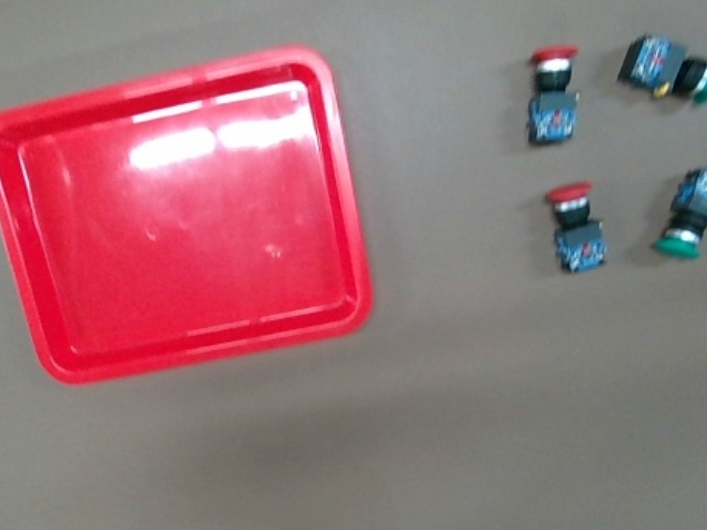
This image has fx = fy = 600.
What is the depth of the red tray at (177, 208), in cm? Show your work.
Actual span ~ 33.0 cm
Edge pixels: (8, 252), (350, 183)
Span in pixels = sqrt((350 - 8)**2 + (252 - 183)**2) = 349 px
Depth = focal length * actual span / span in pixels = 600 * 33.0 / 349 = 56.7 cm
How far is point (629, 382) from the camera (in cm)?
60.2
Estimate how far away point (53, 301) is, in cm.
59.4
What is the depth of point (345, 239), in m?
0.556
